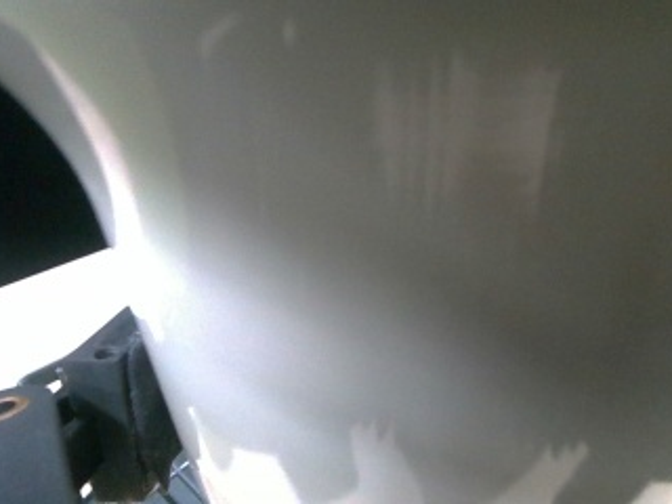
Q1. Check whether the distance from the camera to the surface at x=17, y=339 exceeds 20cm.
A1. yes

